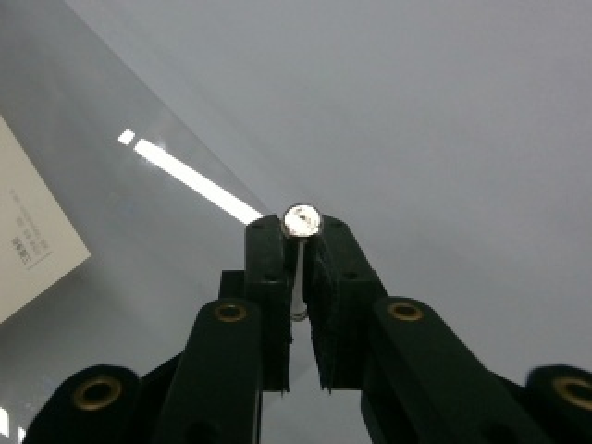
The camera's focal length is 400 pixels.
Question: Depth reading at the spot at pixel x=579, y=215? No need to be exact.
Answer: 0.20 meters

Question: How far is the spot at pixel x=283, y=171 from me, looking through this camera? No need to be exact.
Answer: 0.20 meters

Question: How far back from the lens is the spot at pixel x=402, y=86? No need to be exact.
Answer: 0.23 meters

